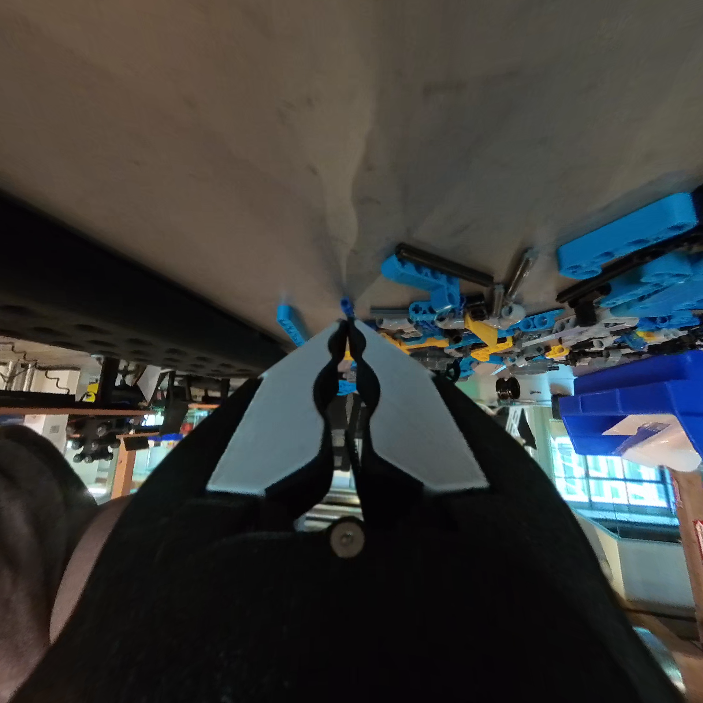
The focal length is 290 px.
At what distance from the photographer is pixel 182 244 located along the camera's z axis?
0.101 meters

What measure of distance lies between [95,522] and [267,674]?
0.952ft

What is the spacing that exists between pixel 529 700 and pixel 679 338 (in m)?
0.230

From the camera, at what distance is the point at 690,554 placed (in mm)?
2943

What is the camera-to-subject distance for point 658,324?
0.161 metres

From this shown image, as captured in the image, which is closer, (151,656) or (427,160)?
(151,656)

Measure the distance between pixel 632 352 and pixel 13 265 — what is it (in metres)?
0.340

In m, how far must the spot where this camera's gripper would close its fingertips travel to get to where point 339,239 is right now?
0.060

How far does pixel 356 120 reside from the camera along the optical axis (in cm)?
5.8

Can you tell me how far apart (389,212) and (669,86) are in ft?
0.182

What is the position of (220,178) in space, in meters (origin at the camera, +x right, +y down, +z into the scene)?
(-0.032, -0.042, 0.072)

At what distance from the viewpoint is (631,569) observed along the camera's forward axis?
388.2cm

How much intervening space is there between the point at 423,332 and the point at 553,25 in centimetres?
15.0

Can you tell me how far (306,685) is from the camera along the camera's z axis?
3.7 centimetres

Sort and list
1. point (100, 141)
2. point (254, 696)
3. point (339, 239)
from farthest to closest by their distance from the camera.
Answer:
point (339, 239)
point (100, 141)
point (254, 696)

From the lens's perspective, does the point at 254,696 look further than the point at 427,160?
No

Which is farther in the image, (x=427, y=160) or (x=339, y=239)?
(x=339, y=239)

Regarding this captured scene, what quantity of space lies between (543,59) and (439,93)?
0.053 feet

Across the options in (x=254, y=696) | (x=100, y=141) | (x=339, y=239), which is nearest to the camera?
(x=254, y=696)

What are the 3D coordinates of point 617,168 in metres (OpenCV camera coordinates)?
(0.061, -0.042, 0.068)

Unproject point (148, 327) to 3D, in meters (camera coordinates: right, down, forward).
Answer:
(-0.089, -0.011, 0.130)

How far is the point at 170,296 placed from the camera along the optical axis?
0.127m

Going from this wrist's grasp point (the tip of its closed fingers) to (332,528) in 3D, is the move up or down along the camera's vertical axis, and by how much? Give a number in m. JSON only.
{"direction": "down", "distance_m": 0.049}

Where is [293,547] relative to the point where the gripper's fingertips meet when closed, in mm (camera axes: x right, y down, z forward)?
(-9, 49, -102)

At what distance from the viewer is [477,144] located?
2.46 inches

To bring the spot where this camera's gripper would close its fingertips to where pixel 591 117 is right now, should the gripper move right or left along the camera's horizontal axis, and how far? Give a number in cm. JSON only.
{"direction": "right", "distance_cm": 4.7}

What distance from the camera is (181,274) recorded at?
0.401ft
